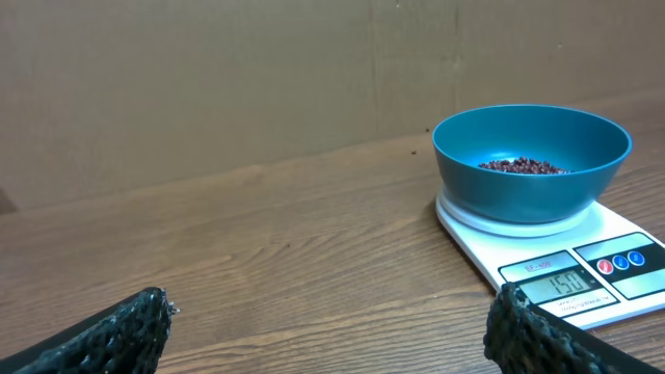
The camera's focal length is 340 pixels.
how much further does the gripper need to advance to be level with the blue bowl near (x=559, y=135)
28.8 centimetres
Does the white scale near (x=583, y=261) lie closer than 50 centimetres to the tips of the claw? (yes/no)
yes
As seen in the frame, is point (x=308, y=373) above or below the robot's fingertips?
below
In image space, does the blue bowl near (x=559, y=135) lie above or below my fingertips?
above
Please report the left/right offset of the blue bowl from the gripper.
right: 24.9 centimetres
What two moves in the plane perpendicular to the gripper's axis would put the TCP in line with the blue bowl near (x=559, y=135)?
right: 24.9 centimetres, down: 3.9 centimetres
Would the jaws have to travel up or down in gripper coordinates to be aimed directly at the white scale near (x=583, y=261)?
down
